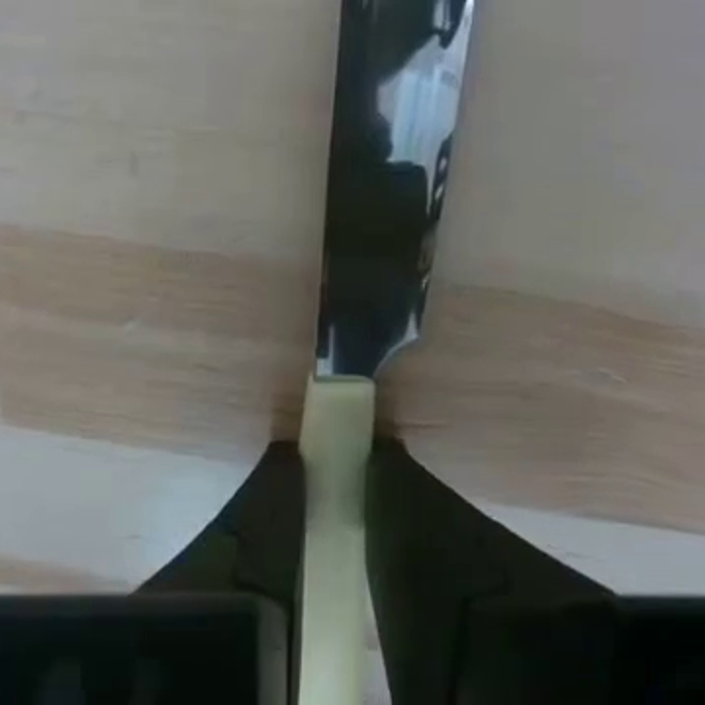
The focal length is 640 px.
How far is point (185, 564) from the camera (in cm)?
6.4
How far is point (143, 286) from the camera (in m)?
0.083
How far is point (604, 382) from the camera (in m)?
0.086
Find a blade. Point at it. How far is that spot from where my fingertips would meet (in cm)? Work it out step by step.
Where the fingertips would meet: at (332, 464), depth ~ 10.9 cm
Blade: at (406, 36), depth ~ 6.5 cm
Forward = object depth - fingertip depth = 6.5 - 10.9 = -4.4 cm
Right of the fingertips ~ 0.4 cm
Down from the fingertips ~ -5.2 cm
Straight-line distance = sqrt(forward**2 + right**2 + down**2) = sqrt((-4.4)**2 + 0.4**2 + (-5.2)**2) = 6.8 cm
